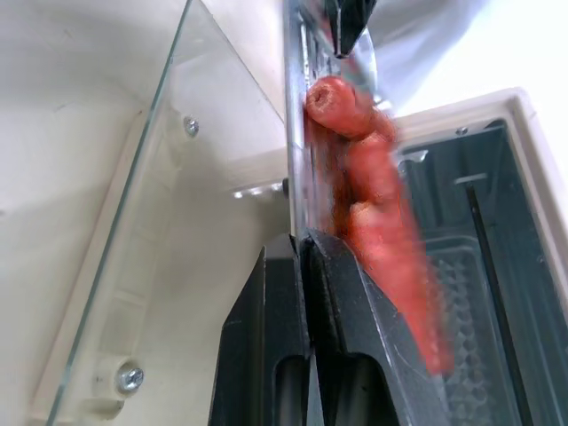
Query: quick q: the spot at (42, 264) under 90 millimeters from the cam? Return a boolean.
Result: false
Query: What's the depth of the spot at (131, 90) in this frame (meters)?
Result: about 0.187 meters
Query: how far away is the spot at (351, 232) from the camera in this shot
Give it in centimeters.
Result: about 11.4 centimeters
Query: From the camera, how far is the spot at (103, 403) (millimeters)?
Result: about 134 millimeters
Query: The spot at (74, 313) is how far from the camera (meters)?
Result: about 0.135 meters
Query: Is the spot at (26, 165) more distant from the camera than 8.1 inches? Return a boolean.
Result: false
